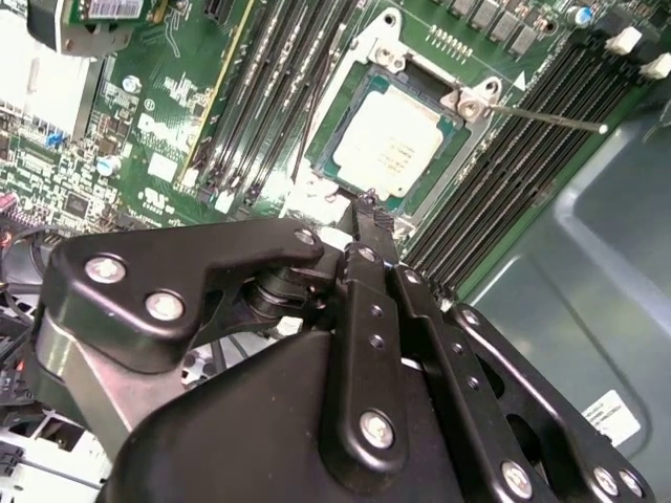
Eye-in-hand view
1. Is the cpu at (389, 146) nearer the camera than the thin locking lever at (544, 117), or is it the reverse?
The thin locking lever
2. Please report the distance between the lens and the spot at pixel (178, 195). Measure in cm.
Approx. 22.4 centimeters
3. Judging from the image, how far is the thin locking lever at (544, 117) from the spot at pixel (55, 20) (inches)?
Approx. 6.5 inches
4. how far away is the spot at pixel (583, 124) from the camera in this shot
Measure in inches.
Approx. 5.3 inches
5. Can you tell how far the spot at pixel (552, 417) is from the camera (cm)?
Approx. 9.7 centimeters
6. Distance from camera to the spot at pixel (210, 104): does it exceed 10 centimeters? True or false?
True
